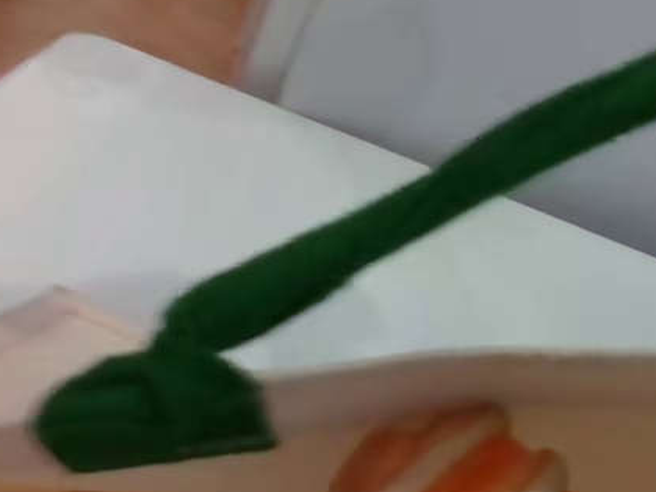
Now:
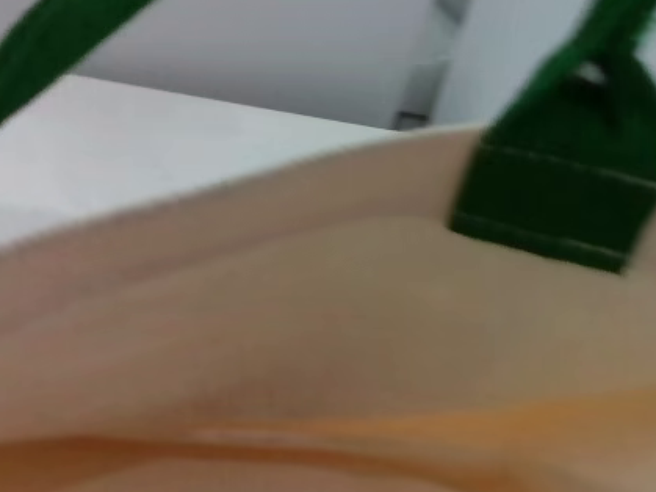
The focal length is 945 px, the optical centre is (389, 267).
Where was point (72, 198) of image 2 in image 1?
[377, 281]
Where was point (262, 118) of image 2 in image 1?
[560, 232]
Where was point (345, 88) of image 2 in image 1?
[646, 215]
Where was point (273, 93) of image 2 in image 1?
[573, 205]
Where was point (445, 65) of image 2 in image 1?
out of view
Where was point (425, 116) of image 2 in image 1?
out of view
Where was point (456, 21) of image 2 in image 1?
out of view
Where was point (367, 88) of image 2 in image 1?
out of view
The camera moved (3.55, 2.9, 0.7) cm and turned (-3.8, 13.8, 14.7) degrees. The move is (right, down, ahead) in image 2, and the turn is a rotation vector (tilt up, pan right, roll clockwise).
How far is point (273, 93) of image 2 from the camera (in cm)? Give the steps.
Same point in image 1: (573, 205)
Lens distortion: small
Without the rotation = (573, 205) rotated by (3.8, -13.8, -14.7) degrees = (316, 128)
Disparity in x = 316 - 273 = 43 px
Pixels from centre = 316 - 389 = -73 px
Depth = (focal length × move right - pixels from centre × move ahead) / disparity = (945 × 3.55 - (-73) × 0.7) / 43 = (3354.75 - (-51.1)) / 43 = 3405.85 / 43 = 79.2 cm
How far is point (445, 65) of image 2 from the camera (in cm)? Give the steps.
Same point in image 1: out of view, so can't triangulate
Depth by eye ≈ 87.6 cm
